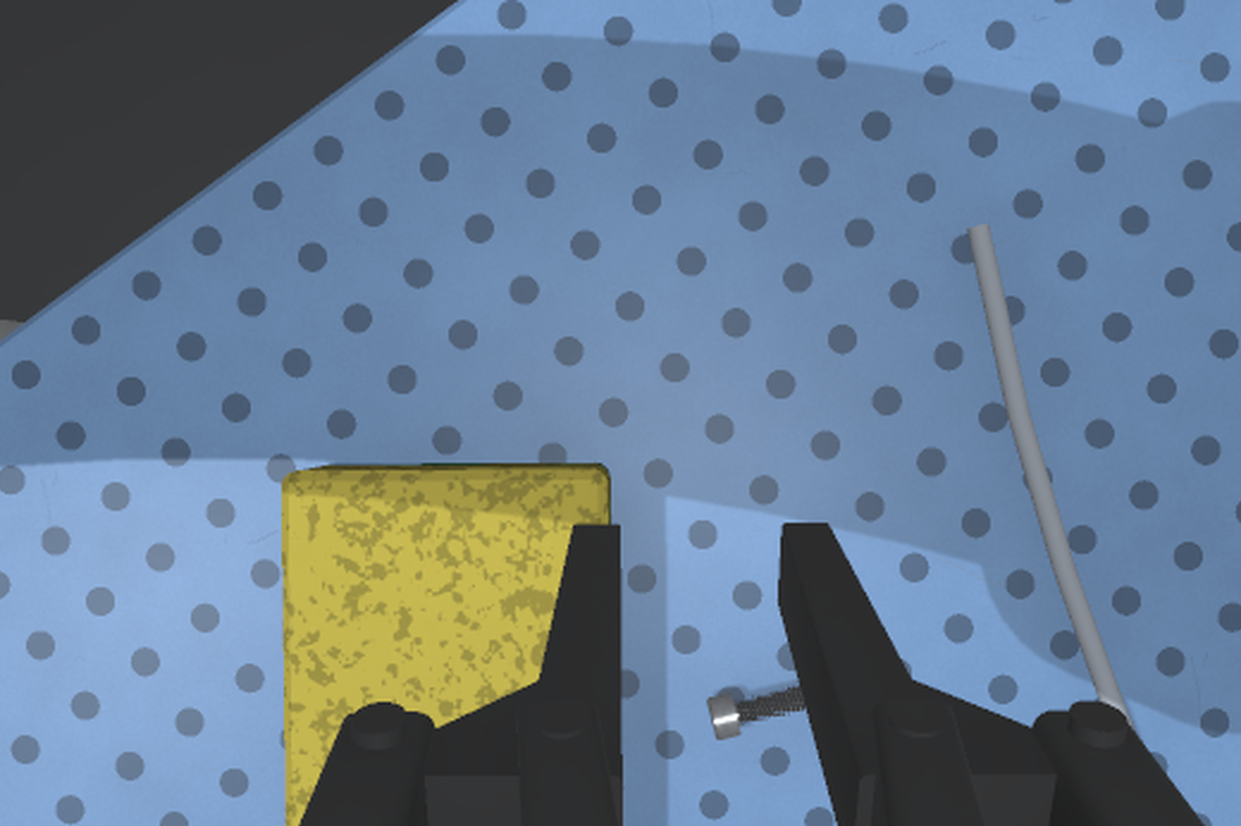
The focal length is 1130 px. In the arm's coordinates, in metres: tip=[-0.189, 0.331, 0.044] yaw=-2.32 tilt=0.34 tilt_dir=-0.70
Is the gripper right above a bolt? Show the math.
Bolt: at (750, 710)
Spot straight below the gripper: (671, 492)
Offset right in the picture ≈ 0.017 m
Offset up in the picture ≈ -0.047 m
Picture right, in the arm's axes = (cos(yaw), sin(yaw)) = (cos(-2.32), sin(-2.32)) = (-0.681, -0.732)
Picture up, in the arm's axes = (-sin(yaw), cos(yaw)) = (0.732, -0.681)
Move = offset right · picture right + offset up · picture up = 0.017 · (-0.681, -0.732) + (-0.047) · (0.732, -0.681) = (-0.046, 0.020) m
Target = tip + move = (-0.189, 0.331) + (-0.046, 0.020) = (-0.235, 0.351) m
Distance to move = √((-0.046)² + 0.020²) = 0.050 m
Lined up (within 0.02 m)? 0.050 ≥ 0.02, so no
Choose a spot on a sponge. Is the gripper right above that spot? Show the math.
Sponge: at (418, 590)
Spot straight below the gripper: (671, 492)
Offset right in the picture ≈ -0.051 m
Offset up in the picture ≈ -0.017 m
Picture right, in the arm's axes = (cos(yaw), sin(yaw)) = (cos(-2.32), sin(-2.32)) = (-0.681, -0.732)
Picture up, in the arm's axes = (-sin(yaw), cos(yaw)) = (0.732, -0.681)
Move = offset right · picture right + offset up · picture up = -0.051 · (-0.681, -0.732) + (-0.017) · (0.732, -0.681) = (0.022, 0.049) m
Target = tip + move = (-0.189, 0.331) + (0.022, 0.049) = (-0.167, 0.380) m
Distance to move = √(0.022² + 0.049²) = 0.054 m
Lined up (within 0.02 m)? 0.054 ≥ 0.02, so no
